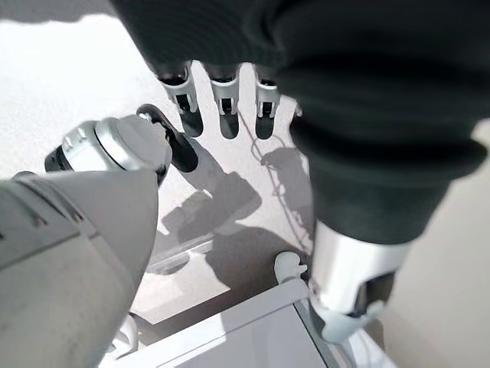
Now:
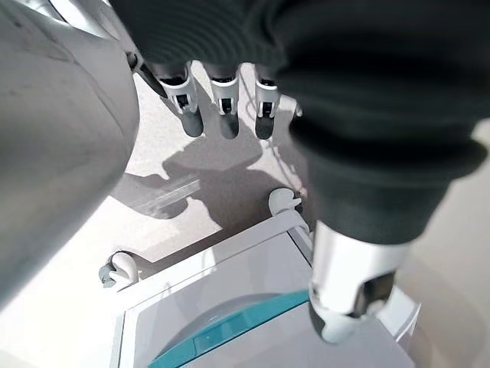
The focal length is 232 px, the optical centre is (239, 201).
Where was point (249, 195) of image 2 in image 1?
[256, 259]
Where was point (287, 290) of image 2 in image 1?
out of view
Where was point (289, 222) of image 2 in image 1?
[295, 293]
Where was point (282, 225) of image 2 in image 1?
[288, 295]
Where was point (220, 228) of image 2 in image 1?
[224, 288]
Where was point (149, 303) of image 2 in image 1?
out of view
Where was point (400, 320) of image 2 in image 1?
out of view
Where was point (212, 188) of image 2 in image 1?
[218, 248]
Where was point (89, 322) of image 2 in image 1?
out of view
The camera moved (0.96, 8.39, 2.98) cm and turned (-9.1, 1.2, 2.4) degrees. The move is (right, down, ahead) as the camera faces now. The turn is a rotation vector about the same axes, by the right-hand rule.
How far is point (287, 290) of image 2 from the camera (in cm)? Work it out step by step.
Match in image 1: out of view, so can't triangulate
Depth by eye ≈ 50.7 cm
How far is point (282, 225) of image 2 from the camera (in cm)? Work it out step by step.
Match in image 1: (288, 295)
Lens distortion: small
Corrected for the turn = (288, 295) rotated by (9.1, -1.2, -2.4) degrees = (284, 252)
Shift in y = 252 - 225 = 27 px
Pixels from centre = 252 - 201 = 51 px
Depth = (focal length × move down - pixels from centre × move ahead) / shift = (232 × 8.39 - 51 × 2.98) / 27 = (1946.48 - 151.98) / 27 = 1794.5 / 27 = 66.5 cm
